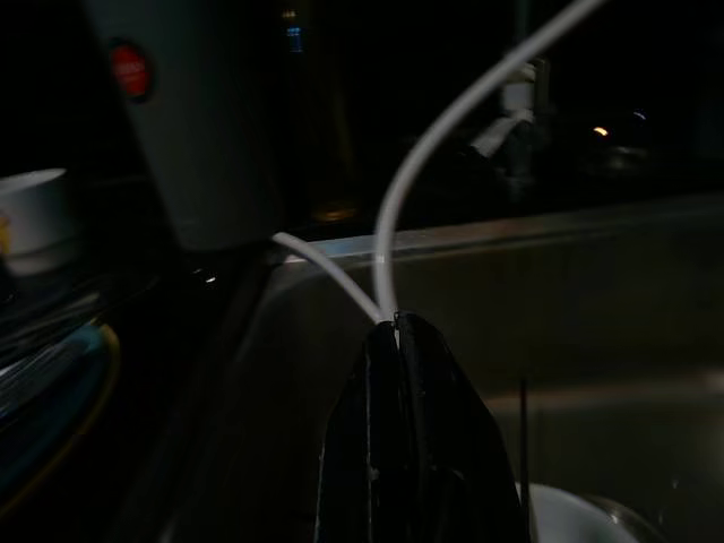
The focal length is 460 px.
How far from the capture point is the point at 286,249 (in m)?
0.43

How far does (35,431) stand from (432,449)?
0.19 meters

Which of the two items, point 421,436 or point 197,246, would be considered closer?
point 421,436

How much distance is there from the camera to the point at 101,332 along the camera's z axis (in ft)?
0.82

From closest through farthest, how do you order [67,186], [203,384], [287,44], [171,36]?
[203,384] < [171,36] < [287,44] < [67,186]

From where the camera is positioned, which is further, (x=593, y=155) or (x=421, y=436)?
(x=593, y=155)

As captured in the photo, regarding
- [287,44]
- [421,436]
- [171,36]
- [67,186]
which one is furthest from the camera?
[67,186]

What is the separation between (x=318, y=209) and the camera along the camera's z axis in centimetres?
45.2

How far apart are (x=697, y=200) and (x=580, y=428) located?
23.6 cm

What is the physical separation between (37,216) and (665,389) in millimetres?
616

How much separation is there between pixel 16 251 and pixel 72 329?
224 mm

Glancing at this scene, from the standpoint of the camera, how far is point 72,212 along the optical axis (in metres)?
0.43

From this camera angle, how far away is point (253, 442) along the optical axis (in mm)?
306

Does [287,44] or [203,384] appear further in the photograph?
[287,44]

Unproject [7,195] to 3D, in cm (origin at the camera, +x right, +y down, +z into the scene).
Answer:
(-30.6, -6.0, 39.0)

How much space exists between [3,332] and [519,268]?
0.39 meters

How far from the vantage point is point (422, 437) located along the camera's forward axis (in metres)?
0.07

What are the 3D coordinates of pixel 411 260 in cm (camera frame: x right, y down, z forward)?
(4.6, -0.3, 42.0)

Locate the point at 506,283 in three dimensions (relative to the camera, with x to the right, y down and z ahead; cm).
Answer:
(13.7, 1.8, 42.8)

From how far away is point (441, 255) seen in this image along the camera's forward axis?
42.0 centimetres

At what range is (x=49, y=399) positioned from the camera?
19.9 cm

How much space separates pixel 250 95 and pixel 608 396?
17.36 inches

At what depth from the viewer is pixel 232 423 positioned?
27.8 centimetres
